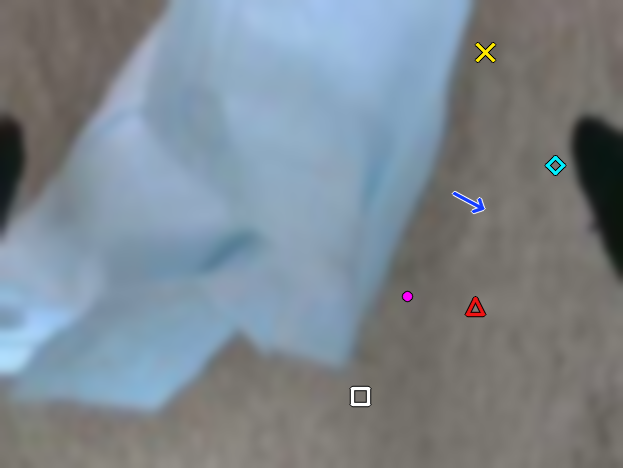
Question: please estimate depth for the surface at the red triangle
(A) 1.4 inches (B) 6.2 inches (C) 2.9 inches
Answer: B

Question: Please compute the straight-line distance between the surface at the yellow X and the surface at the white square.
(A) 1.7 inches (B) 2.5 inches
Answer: B

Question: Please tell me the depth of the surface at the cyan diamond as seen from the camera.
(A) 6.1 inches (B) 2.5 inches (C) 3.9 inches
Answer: A

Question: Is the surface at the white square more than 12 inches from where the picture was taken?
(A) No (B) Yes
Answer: A

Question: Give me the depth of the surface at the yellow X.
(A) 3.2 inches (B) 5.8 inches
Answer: B

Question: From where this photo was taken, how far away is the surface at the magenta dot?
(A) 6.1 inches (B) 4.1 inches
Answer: A

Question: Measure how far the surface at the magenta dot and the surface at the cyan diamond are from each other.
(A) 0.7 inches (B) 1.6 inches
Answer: B

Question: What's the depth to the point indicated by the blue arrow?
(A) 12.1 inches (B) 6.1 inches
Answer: B

